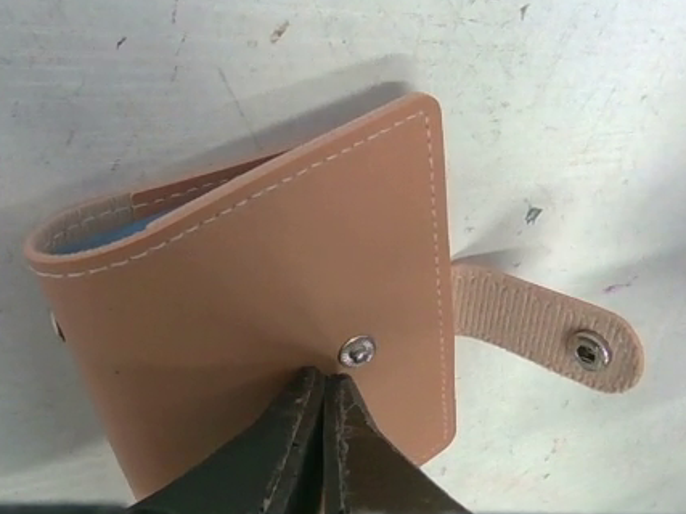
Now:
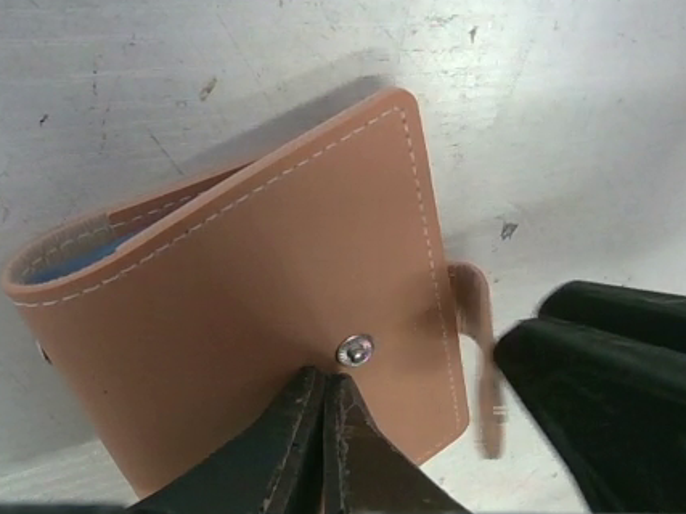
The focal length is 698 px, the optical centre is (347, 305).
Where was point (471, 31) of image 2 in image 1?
[522, 8]
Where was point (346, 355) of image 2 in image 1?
moved
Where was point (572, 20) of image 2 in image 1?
[611, 10]
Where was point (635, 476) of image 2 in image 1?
moved
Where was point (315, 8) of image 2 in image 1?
out of view
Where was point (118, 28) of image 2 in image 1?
out of view
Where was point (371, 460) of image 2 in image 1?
on the gripper
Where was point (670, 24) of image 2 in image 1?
out of view
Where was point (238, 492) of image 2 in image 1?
on the gripper
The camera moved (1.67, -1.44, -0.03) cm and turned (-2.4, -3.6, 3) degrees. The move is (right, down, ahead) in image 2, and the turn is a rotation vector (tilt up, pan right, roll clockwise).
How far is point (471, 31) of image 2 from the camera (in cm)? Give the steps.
In image 1: (522, 8)
Lens distortion: small
Without the rotation = (522, 8) rotated by (2.4, 3.6, -3) degrees = (556, -43)
Disparity in x = 556 - 471 = 85 px
Pixels from centre = 556 - 347 = 209 px
Depth = (focal length * move right - pixels from centre * move ahead) / disparity = (698 * 1.67 - 209 * (-0.03)) / 85 = (1165.66 - (-6.27)) / 85 = 1171.93 / 85 = 13.8 cm
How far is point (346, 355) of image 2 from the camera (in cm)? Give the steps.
In image 1: it moved, so can't triangulate
Depth by eye: about 14.7 cm
